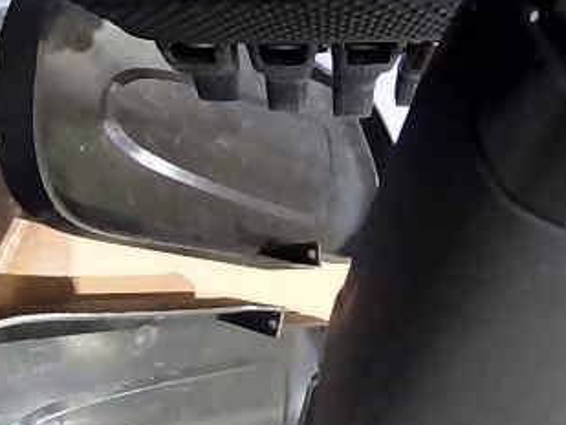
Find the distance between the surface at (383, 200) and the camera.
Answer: 0.072 m
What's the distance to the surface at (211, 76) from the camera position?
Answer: 0.128 m
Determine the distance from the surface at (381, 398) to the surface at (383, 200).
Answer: 0.026 m
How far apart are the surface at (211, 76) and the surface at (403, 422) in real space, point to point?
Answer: 0.085 m
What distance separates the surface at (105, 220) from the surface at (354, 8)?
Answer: 0.195 m
